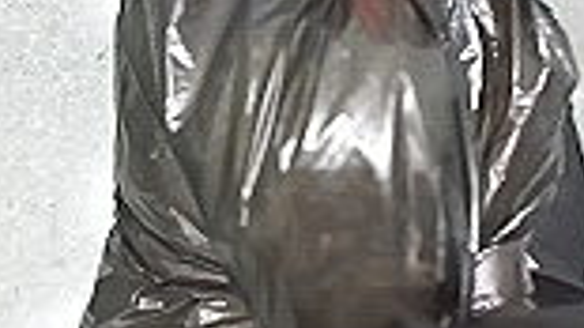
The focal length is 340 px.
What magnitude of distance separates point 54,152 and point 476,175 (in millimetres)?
736

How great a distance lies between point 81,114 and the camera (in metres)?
0.657

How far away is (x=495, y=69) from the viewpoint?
13.1 cm

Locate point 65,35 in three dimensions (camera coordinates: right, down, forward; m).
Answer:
(-0.439, -0.249, 0.655)

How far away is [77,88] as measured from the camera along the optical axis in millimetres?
657

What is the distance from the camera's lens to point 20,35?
63.5 cm

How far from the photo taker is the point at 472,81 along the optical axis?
0.132 meters

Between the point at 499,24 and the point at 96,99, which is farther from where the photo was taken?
the point at 96,99

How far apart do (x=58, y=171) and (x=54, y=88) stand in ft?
0.523

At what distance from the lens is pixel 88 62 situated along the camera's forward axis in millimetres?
664

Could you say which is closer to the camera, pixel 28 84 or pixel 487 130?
pixel 487 130

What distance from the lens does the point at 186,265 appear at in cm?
13.9

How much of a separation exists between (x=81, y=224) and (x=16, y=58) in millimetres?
335

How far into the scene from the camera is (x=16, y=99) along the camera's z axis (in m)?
0.630

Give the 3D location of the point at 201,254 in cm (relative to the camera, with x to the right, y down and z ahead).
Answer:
(-3.6, 3.6, 13.6)

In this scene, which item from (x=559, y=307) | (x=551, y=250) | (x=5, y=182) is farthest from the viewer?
(x=5, y=182)

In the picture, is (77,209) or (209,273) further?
(77,209)

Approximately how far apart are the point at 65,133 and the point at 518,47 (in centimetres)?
73.5

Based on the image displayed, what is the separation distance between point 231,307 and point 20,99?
2.352 ft

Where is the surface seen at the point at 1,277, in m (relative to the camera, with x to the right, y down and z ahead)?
(-0.535, 0.209, 0.622)

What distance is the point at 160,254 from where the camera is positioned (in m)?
0.143

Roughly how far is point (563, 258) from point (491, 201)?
21.01 inches

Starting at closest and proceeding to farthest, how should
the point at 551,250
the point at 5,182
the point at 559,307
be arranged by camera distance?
the point at 559,307 < the point at 551,250 < the point at 5,182
